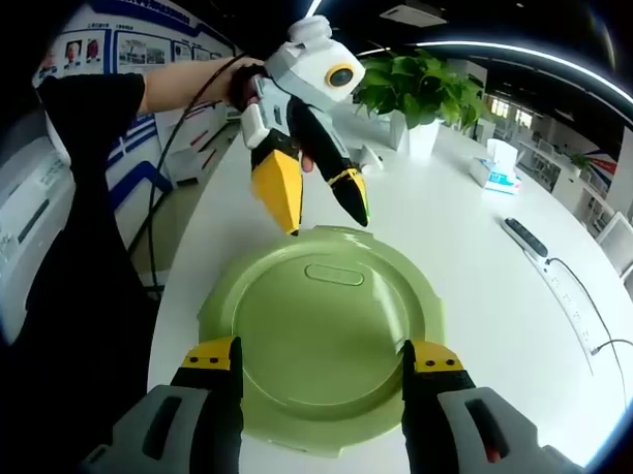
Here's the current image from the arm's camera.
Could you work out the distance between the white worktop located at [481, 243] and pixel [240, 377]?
approximately 37.0 centimeters
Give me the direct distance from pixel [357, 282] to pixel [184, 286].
approximately 21.1 centimeters
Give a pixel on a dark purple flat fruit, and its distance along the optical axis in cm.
no dark purple flat fruit in this image
